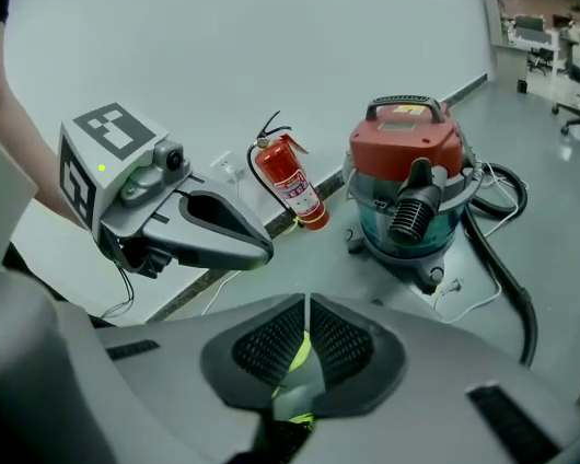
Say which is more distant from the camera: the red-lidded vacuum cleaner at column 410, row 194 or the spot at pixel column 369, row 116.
the spot at pixel column 369, row 116
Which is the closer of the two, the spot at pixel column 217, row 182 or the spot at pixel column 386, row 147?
That's the spot at pixel column 217, row 182.
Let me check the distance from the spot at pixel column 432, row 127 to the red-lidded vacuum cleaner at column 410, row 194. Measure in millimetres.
About 125 mm.
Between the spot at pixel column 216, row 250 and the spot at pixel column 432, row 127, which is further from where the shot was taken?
Probably the spot at pixel column 432, row 127.
